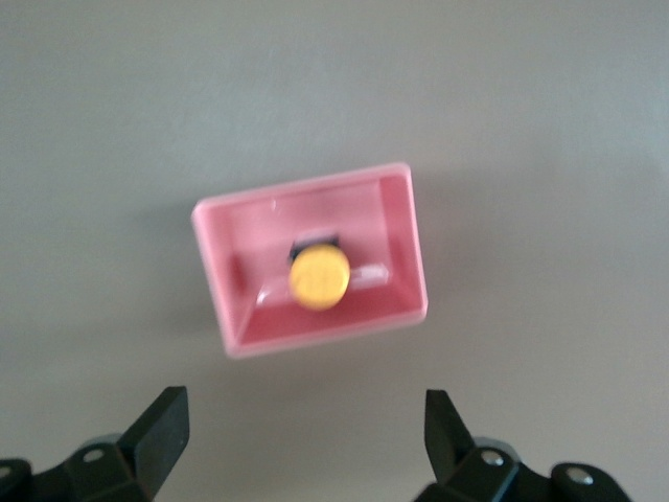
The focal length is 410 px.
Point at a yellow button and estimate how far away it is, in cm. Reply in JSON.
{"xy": [318, 277], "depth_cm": 26.1}
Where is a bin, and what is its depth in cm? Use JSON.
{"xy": [412, 241], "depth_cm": 28.4}
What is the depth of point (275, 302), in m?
0.347
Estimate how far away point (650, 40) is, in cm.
33.2
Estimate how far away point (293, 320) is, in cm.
32.1
